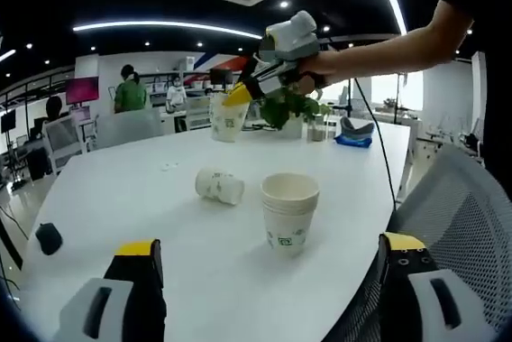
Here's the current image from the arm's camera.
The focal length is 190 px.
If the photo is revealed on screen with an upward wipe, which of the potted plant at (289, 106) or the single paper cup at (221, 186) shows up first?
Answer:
the single paper cup
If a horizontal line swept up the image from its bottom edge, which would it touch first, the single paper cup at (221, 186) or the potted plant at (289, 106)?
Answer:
the single paper cup
